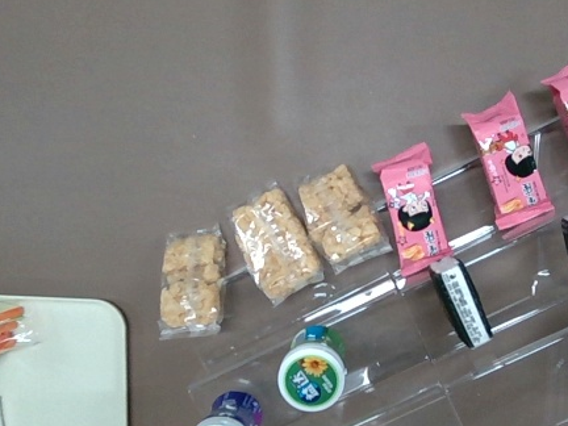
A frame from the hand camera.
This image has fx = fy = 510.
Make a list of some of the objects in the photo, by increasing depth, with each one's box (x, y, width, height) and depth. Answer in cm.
pink snack package: [372, 143, 79, 133], 49.3 cm
pink snack package: [462, 92, 92, 138], 49.4 cm
packaged sandwich: [298, 164, 94, 109], 51.8 cm
packaged sandwich: [231, 187, 92, 118], 52.7 cm

